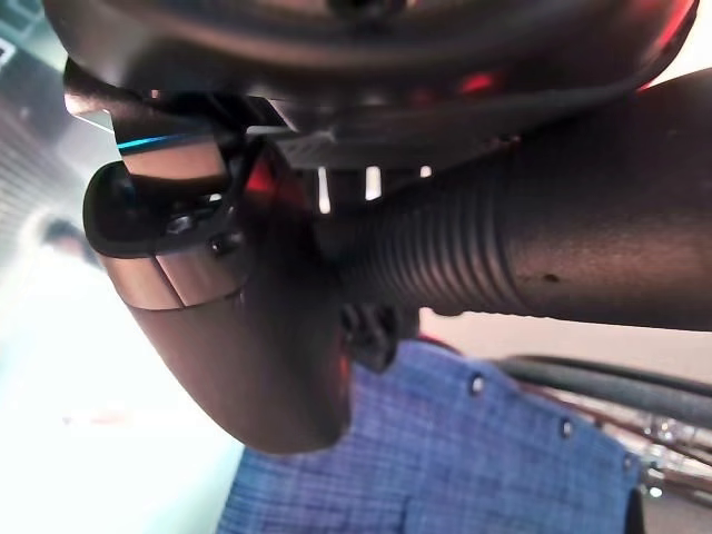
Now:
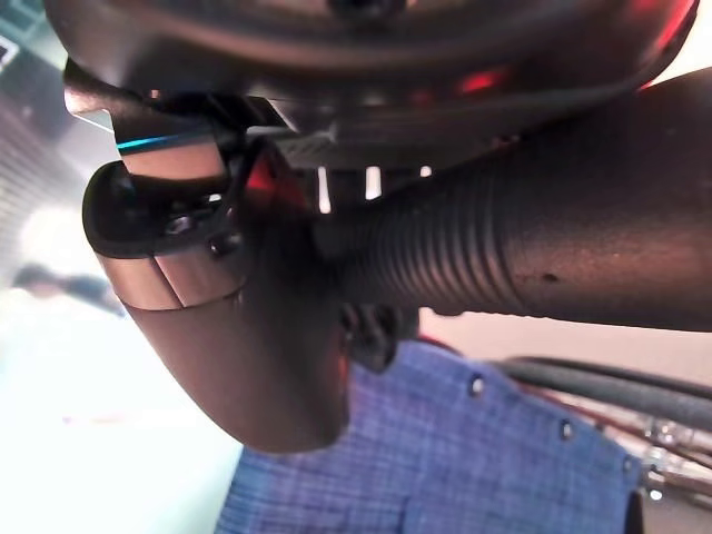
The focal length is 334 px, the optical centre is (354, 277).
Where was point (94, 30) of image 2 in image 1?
on the gripper
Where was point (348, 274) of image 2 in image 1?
[350, 276]
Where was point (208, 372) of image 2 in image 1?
[211, 375]
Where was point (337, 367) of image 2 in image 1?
[338, 367]
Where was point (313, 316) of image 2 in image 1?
[315, 319]
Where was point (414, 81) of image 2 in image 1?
on the gripper
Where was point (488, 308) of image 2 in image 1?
on the gripper
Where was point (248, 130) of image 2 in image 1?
on the gripper
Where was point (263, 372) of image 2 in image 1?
[266, 375]
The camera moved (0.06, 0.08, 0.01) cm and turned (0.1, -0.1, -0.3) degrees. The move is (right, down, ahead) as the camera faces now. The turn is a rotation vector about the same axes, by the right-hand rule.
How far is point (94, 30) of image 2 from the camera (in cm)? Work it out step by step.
Same point in image 1: it moves with the camera, so can't triangulate
Depth by eye: about 4.2 cm
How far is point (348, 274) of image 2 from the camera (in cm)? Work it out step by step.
Same point in image 1: (350, 276)
Lens distortion: small
With the camera's turn undone = (350, 276) rotated by (-0.1, 0.1, 0.3) degrees = (351, 277)
Parallax in x = 351 - 348 = 3 px, too small to triangulate
Depth by eye: about 8.3 cm
